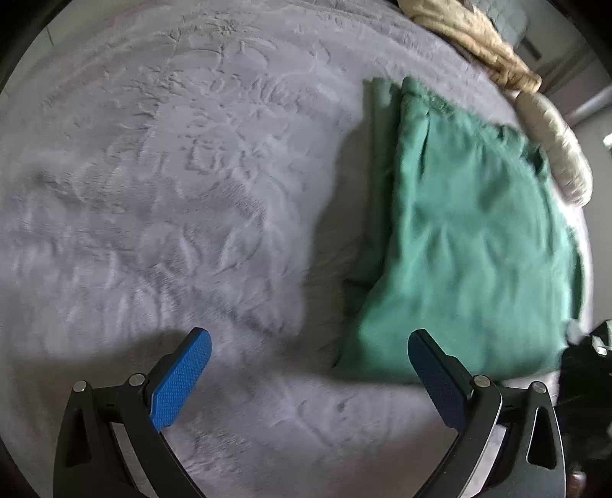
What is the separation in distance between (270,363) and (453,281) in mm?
135

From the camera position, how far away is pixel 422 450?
127 mm

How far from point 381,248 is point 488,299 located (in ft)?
0.370

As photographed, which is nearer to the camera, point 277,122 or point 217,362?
point 217,362

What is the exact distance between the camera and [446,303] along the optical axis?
0.142 meters

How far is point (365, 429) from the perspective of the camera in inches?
4.87

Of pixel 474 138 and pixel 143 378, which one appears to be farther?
pixel 474 138

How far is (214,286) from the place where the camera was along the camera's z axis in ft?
0.395

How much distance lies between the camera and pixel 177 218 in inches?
4.75

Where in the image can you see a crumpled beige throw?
[478, 42]

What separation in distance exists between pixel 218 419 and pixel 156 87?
0.252 metres

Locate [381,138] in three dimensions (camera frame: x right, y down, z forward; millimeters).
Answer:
(59, -96, 160)

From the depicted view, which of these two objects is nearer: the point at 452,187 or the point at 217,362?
the point at 217,362

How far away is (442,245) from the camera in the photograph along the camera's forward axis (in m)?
0.148

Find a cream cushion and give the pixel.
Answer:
[555, 142]

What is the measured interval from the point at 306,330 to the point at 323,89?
19.3 cm

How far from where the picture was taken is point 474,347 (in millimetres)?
145

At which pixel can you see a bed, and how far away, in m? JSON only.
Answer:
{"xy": [161, 199], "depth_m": 0.119}

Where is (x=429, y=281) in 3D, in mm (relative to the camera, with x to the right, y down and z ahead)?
(82, 13, 142)

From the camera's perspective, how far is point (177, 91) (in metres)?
0.133
